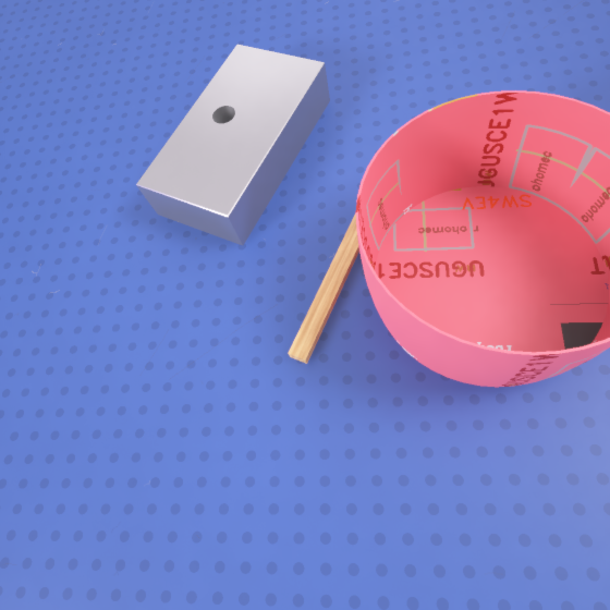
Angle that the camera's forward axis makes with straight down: 26°
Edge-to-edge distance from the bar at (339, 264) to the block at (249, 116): 5.4 cm
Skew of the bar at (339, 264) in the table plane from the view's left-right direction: 65°
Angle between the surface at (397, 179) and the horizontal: 86°
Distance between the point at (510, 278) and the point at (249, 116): 17.2 cm
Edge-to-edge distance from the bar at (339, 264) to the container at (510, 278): 0.9 cm
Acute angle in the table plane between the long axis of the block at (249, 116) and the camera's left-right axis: 63°
